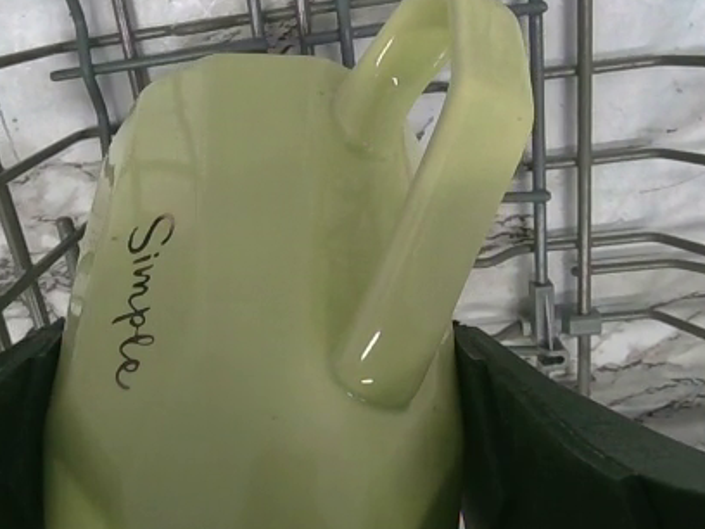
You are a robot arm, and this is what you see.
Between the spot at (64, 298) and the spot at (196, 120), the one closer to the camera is the spot at (196, 120).
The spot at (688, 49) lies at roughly 216 mm from the camera.
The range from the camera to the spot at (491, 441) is 120 mm.
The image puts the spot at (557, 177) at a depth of 233 mm.
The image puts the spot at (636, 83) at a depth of 221 mm.
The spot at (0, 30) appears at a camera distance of 213 mm.
